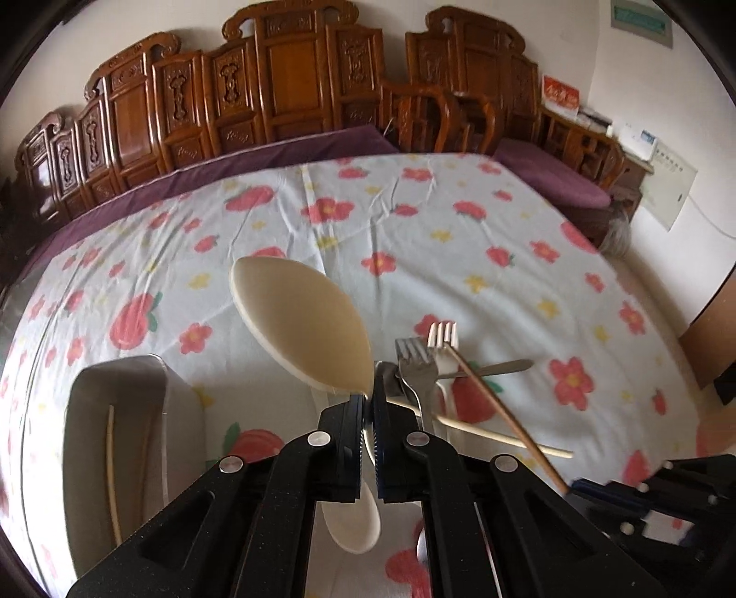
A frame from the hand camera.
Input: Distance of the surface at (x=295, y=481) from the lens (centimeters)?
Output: 6 cm.
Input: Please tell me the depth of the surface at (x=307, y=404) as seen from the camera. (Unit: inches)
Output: Estimated at 8 in.
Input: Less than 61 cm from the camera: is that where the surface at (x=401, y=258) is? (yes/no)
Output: Yes
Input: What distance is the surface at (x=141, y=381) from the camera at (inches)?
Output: About 7 in from the camera.
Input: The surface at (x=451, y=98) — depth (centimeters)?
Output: Depth: 48 cm.
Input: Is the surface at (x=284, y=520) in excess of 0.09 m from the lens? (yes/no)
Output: No
